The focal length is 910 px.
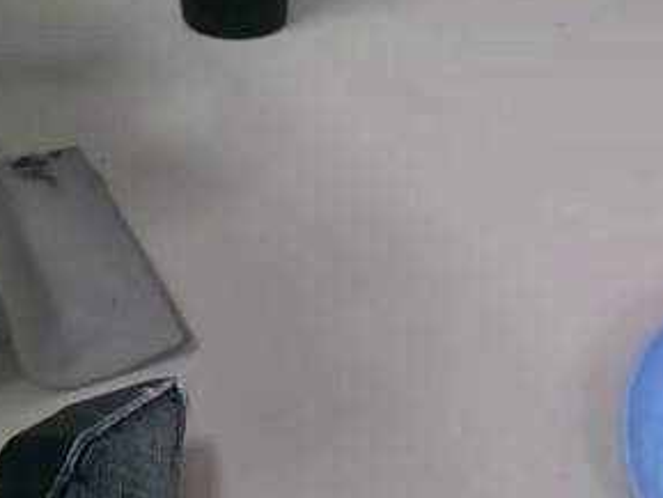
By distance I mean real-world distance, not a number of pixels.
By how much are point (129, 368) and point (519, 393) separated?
0.130 metres

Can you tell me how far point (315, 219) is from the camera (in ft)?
1.259

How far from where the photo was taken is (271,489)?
0.265 metres

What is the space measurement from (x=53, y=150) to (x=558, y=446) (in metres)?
0.261

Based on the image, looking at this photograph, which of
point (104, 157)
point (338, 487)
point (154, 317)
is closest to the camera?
point (338, 487)

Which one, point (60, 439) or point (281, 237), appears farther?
point (281, 237)

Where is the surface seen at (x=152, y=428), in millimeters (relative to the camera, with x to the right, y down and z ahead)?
(-18, 18, 91)

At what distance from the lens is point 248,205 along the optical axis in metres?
0.390

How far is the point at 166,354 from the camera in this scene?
1.023 feet

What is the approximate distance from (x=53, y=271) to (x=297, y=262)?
0.297ft

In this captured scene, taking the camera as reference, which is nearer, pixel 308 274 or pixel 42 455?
pixel 42 455

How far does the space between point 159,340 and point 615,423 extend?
0.513 feet

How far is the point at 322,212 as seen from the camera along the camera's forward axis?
38.7cm

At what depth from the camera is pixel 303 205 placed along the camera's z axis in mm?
392

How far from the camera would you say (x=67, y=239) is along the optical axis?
0.365 metres

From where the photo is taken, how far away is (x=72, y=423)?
79 mm

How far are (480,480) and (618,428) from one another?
0.053 m

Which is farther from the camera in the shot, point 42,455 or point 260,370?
point 260,370

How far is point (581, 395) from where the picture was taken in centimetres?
29.7

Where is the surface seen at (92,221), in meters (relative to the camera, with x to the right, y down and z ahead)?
(-0.095, -0.010, 0.375)

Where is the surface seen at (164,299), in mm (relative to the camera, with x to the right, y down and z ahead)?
(-60, 19, 336)

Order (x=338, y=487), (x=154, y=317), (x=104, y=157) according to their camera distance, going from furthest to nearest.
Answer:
(x=104, y=157) → (x=154, y=317) → (x=338, y=487)

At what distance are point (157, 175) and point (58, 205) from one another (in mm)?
45
